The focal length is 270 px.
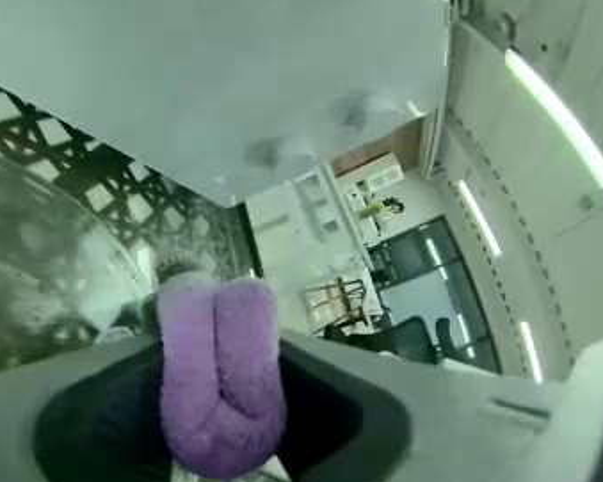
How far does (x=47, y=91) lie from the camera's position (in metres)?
0.084

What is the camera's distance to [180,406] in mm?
78

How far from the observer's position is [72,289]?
0.368 feet

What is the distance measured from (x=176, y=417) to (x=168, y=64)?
0.158 metres

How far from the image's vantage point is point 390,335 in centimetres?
184.5

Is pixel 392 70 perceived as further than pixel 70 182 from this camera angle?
Yes

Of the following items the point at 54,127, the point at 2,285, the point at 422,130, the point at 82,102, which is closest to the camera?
the point at 2,285

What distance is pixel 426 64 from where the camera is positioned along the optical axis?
17.8cm

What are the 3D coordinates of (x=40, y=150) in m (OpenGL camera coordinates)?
(-0.161, 0.054, -0.110)

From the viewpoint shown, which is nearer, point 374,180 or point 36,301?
point 36,301

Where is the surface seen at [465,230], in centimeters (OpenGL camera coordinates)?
(337.2, 14.0, -549.1)

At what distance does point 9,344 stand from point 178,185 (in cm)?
21.3

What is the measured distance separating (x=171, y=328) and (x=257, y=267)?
0.895 ft

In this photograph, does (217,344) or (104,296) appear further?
(104,296)

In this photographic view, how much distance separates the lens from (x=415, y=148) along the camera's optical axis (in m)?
5.101

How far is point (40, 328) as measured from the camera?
8.9 cm

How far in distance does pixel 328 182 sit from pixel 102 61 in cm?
112.3

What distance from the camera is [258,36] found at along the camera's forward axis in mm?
115

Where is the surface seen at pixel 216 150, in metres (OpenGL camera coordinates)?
(-0.062, 0.069, -0.188)

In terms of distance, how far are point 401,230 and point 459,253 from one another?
1.268 meters

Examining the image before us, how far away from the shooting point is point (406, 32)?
144 mm

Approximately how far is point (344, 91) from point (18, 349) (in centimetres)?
24.5

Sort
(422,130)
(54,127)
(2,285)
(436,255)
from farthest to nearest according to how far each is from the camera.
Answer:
(436,255) > (422,130) > (54,127) > (2,285)
